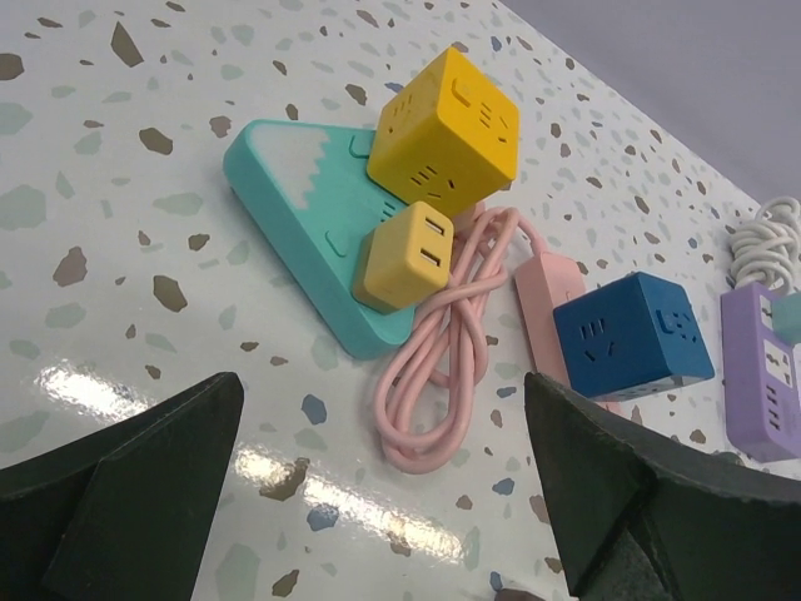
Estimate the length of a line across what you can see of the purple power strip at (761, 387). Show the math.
Real size ~ 16.0 cm
Opposite edges: (756, 283), (765, 461)
Size in the image = sqrt((765 - 756)**2 + (461 - 283)**2) = 178 px
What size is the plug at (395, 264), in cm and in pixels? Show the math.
Real size ~ 5.5 cm
Opposite edges: (353, 290), (452, 231)
Size in the image = sqrt((452 - 353)**2 + (290 - 231)**2) = 115 px
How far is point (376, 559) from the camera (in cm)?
23.5
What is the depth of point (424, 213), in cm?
22.7
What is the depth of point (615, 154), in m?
0.49
